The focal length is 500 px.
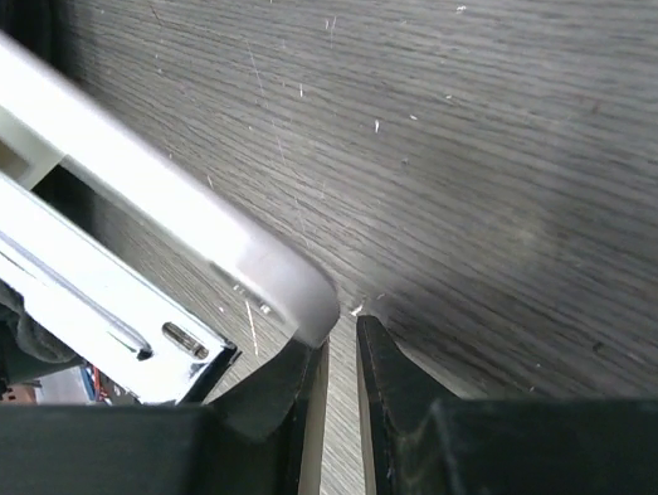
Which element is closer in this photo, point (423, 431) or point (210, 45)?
point (423, 431)

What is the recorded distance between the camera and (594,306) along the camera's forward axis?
100 mm

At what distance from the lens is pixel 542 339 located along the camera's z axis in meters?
0.11

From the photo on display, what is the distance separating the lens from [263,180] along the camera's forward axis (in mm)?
184

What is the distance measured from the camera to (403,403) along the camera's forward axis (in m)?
0.08

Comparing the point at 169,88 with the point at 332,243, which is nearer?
the point at 332,243

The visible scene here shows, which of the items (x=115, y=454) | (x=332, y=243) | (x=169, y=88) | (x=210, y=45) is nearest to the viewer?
(x=115, y=454)

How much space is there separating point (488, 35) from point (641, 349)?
73mm

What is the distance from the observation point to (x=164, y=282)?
0.28 m

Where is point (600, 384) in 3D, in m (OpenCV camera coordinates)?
(0.058, 0.029, 0.102)

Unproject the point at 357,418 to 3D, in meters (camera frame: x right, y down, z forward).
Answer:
(0.010, 0.059, 0.168)

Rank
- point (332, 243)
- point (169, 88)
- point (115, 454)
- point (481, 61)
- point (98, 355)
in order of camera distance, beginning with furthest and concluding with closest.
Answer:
1. point (169, 88)
2. point (332, 243)
3. point (98, 355)
4. point (481, 61)
5. point (115, 454)

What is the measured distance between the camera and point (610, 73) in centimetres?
9.1

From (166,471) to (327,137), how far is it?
0.431ft

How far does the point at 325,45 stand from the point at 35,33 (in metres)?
0.26

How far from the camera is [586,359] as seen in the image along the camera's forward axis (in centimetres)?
10.3

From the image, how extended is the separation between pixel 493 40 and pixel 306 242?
88 millimetres

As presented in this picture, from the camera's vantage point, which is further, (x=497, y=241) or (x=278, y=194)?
(x=278, y=194)

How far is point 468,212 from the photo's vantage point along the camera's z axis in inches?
4.72

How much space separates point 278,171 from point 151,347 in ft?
0.25

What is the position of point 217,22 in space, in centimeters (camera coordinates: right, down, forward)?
(-4.2, -8.4, 18.9)

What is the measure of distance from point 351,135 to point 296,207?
0.04 meters

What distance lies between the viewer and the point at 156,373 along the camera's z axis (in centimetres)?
12.9
